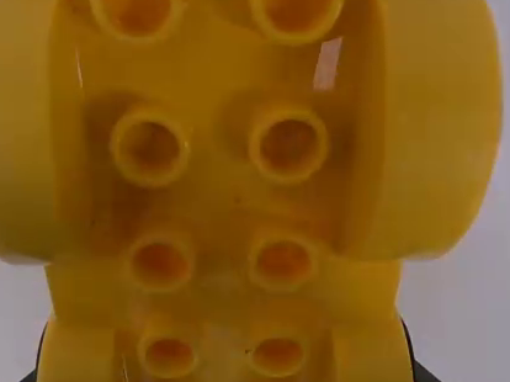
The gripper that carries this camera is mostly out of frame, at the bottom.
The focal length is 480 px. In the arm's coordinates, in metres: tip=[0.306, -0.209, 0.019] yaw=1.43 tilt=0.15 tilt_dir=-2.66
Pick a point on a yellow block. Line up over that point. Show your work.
Yellow block: at (218, 202)
Where the gripper would land: (223, 380)
Offset right in the image ≈ 0.001 m
Offset up in the image ≈ 0.043 m
Image right, in the arm's axes = (cos(yaw), sin(yaw)) = (cos(1.43), sin(1.43)) = (0.140, 0.990)
Image up, in the arm's axes = (-sin(yaw), cos(yaw)) = (-0.990, 0.140)
Move = offset right × image right + offset up × image up = 0.001 × (0.140, 0.990) + 0.043 × (-0.990, 0.140) = (-0.042, 0.007) m
New position = tip + move = (0.306, -0.209) + (-0.042, 0.007) = (0.264, -0.202) m
Length of the move = √((-0.042)² + 0.007²) = 0.043 m
Lined up before the move (within 0.02 m)? 0.043 ≥ 0.02, so no
